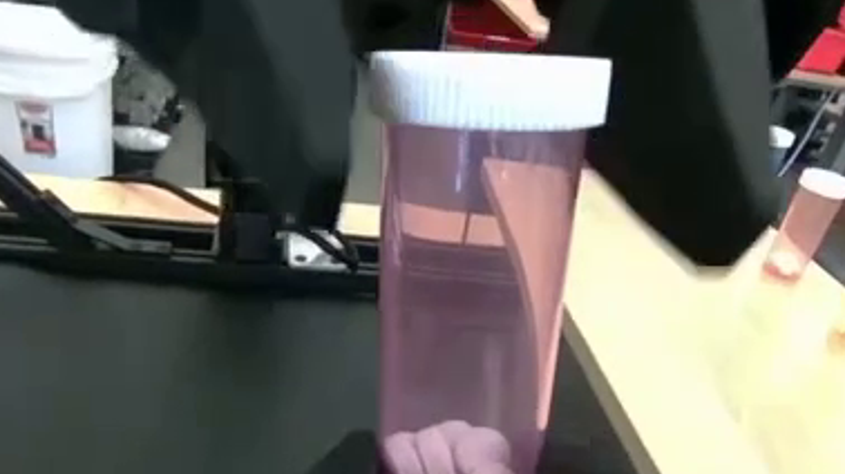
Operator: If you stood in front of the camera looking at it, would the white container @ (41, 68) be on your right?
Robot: yes
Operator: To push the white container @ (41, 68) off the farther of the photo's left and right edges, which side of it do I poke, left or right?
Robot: left
